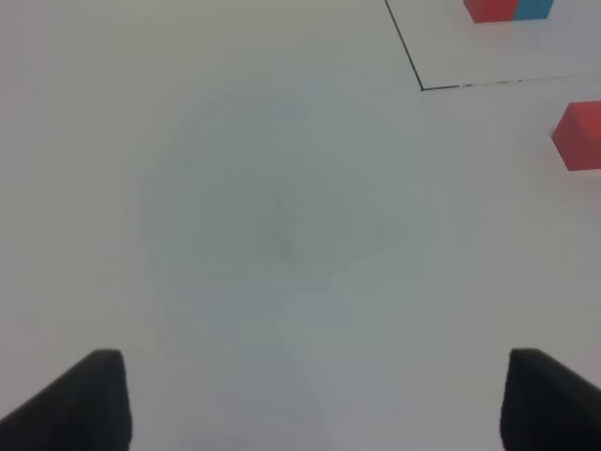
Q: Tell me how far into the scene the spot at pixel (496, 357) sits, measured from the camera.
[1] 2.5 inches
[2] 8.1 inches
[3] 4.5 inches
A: 3
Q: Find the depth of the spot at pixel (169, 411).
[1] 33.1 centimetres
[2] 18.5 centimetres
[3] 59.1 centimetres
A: 1
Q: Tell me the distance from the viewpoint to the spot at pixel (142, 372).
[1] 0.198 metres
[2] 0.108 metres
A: 2
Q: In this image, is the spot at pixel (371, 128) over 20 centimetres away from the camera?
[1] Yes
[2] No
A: 1
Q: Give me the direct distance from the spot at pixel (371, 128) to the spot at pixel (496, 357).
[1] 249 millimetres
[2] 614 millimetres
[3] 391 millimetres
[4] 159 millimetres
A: 3
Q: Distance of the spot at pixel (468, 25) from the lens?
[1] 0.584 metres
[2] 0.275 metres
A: 1
